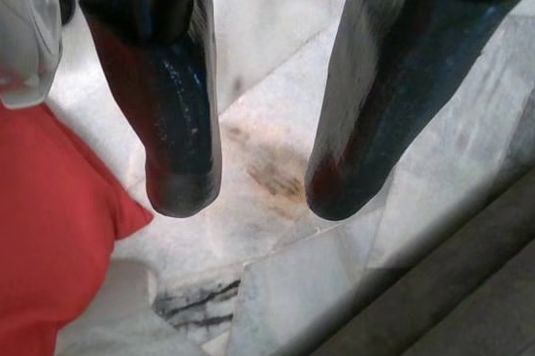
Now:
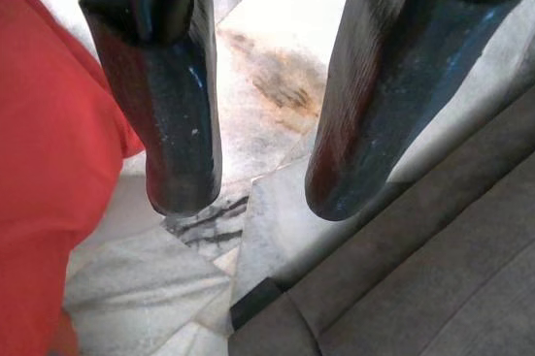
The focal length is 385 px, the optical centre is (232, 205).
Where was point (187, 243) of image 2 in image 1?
[176, 327]
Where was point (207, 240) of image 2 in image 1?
[196, 323]
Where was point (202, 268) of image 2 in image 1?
[190, 353]
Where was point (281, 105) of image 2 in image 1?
[274, 192]
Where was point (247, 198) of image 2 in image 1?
[238, 282]
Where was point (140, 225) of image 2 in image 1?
[127, 309]
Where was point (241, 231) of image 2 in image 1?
[231, 315]
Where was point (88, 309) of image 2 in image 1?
out of view
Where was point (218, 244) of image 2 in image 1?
[208, 329]
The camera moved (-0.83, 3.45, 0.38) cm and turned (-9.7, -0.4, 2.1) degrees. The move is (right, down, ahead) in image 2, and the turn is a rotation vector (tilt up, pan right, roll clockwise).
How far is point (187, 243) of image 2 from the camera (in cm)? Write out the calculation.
Match in image 1: (176, 327)
Lens distortion: small
Without the rotation = (176, 327) rotated by (9.7, 0.4, -2.1) degrees = (184, 260)
Disparity in y = 260 − 243 = 17 px
Pixels from centre = 260 − 205 = 55 px
Depth = (focal length × move down − pixels from centre × move ahead) ÷ disparity = (385 × 3.45 − 55 × 0.38) ÷ 17 = (1328.25 − 20.9) ÷ 17 = 1307.35 ÷ 17 = 76.9 cm
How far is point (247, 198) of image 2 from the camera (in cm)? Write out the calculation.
Match in image 1: (238, 282)
Lens distortion: small
Without the rotation = (238, 282) rotated by (9.7, 0.4, -2.1) degrees = (242, 216)
Disparity in y = 216 − 198 = 18 px
Pixels from centre = 216 − 205 = 11 px
Depth = (focal length × move down − pixels from centre × move ahead) ÷ disparity = (385 × 3.45 − 11 × 0.38) ÷ 18 = (1328.25 − 4.18) ÷ 18 = 1324.07 ÷ 18 = 73.6 cm
